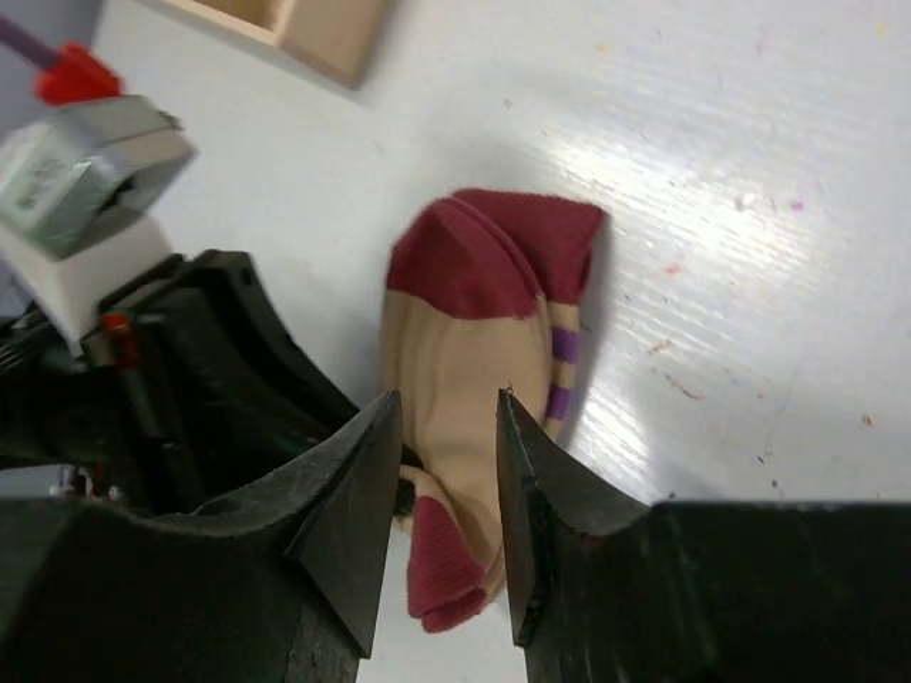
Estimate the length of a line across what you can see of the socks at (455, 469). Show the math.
Physical span ~ 16.3 cm
Edges: (426, 630), (506, 191)
Span in the image = sqrt((506 - 426)**2 + (630 - 191)**2) = 446 px
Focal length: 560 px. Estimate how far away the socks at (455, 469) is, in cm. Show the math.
Depth = focal length * physical span / span in the image = 560 * 16.3 / 446 = 20.5 cm
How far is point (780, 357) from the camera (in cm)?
16.9
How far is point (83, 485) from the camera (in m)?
0.48
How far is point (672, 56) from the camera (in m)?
0.19
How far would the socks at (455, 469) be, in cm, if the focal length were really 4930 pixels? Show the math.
Depth = focal length * physical span / span in the image = 4930 * 16.3 / 446 = 180.2 cm
